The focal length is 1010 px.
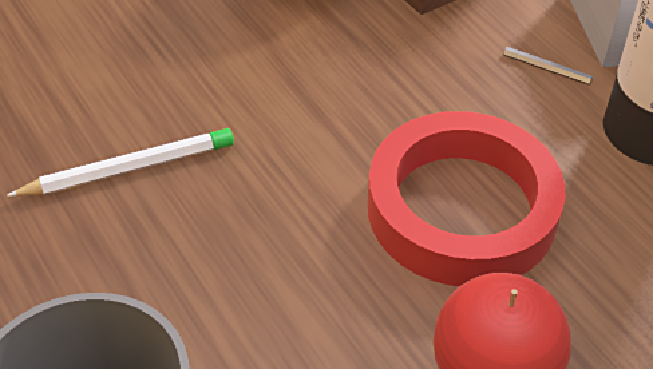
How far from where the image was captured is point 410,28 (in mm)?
655

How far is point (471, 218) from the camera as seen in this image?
0.550 meters

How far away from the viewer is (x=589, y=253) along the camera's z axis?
1.754ft

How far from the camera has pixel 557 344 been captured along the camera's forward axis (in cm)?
44.0
